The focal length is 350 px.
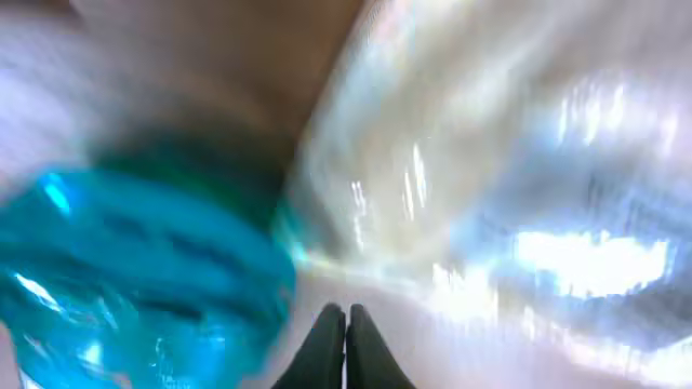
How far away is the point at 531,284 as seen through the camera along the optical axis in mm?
115

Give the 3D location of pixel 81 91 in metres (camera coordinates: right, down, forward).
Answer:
(-0.067, -0.026, 0.089)

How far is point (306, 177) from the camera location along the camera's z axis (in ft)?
0.32

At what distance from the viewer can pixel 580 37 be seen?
2.96 inches

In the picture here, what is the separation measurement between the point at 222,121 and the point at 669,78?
0.11 metres

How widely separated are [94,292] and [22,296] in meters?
0.02

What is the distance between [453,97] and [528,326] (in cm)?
9.2

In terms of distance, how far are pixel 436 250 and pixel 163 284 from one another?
3.17 inches

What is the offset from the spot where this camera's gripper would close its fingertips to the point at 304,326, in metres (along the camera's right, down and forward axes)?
(-0.015, 0.016, 0.039)

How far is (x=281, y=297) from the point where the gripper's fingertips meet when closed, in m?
0.03

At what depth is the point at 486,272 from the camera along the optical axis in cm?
11.3

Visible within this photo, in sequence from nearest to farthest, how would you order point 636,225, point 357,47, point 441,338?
point 357,47
point 636,225
point 441,338

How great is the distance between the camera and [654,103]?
3.21 inches

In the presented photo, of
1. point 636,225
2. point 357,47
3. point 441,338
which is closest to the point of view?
point 357,47

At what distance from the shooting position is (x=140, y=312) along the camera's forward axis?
0.10m

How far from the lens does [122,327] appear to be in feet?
0.32

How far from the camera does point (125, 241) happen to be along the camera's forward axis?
95 millimetres

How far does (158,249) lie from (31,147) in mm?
47

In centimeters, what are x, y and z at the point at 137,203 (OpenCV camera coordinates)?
(-5.6, 0.3, 9.4)

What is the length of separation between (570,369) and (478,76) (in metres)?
0.13

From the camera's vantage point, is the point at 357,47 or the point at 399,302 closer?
the point at 357,47

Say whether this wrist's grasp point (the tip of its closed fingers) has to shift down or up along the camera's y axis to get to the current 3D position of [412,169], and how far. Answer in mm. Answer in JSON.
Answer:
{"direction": "up", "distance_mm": 41}

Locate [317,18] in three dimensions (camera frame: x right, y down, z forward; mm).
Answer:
(-6, -38, 77)

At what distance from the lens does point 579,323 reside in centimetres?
12.4

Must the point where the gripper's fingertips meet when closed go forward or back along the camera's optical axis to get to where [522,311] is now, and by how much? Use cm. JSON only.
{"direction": "forward", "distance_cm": 2.7}

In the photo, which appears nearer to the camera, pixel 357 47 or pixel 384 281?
pixel 357 47
